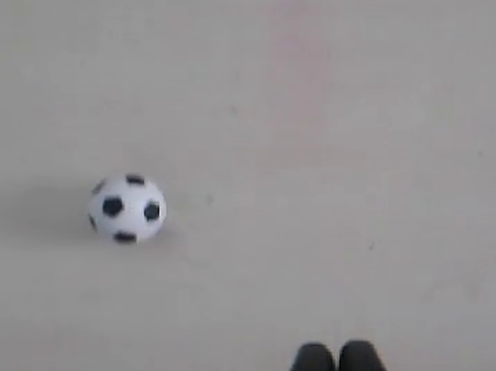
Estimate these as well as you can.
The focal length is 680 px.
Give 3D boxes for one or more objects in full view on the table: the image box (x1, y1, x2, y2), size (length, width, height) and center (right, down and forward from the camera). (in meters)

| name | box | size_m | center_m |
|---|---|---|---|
| small soccer ball | [89, 174, 166, 244] | [0.032, 0.030, 0.038] | [-0.053, 0.016, 0.344] |

